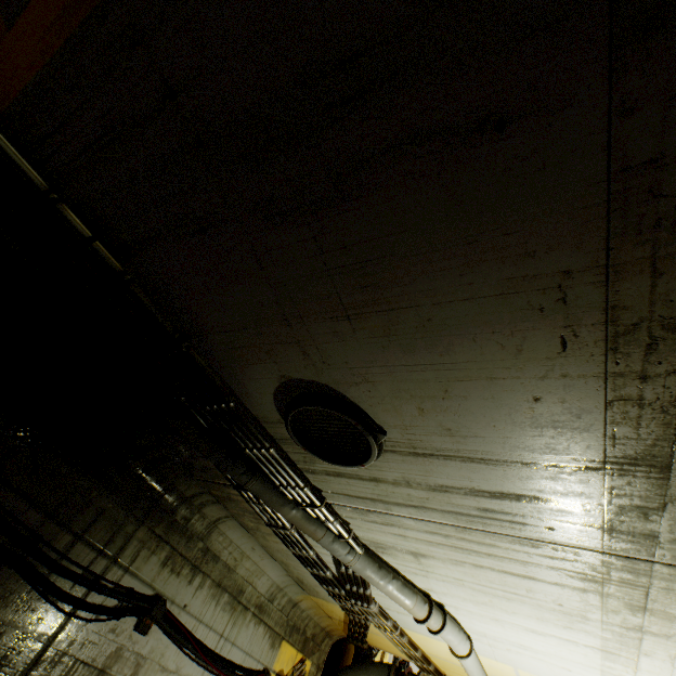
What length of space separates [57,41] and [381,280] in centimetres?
188

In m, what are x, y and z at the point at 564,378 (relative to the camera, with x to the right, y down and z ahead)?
(1.14, 0.20, 1.75)

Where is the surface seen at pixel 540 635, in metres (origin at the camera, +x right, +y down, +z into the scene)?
(2.23, 3.29, 3.85)

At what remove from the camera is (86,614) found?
3866 millimetres

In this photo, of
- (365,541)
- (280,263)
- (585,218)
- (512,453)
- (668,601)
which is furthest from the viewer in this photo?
(365,541)

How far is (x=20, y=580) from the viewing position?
3.42 metres

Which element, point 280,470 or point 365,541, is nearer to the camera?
point 280,470

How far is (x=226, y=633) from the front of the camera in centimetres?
544

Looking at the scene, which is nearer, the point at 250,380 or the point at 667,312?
the point at 667,312

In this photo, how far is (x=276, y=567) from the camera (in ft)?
20.0

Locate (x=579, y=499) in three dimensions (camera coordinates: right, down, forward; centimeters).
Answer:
(156, 105, 227)

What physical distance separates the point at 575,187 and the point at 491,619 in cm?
484

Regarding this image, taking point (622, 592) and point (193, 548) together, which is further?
point (193, 548)

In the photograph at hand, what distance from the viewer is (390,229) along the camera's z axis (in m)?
1.60

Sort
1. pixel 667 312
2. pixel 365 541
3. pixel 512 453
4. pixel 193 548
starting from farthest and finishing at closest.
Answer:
1. pixel 193 548
2. pixel 365 541
3. pixel 512 453
4. pixel 667 312

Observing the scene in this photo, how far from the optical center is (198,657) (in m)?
4.92

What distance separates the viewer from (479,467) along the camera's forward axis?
2.43m

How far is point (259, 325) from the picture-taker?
7.65ft

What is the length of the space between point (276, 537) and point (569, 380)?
481cm

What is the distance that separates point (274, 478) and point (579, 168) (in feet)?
10.9

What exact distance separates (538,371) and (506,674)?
6.12 m

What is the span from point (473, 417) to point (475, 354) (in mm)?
506

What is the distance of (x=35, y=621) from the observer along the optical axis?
3.49 meters
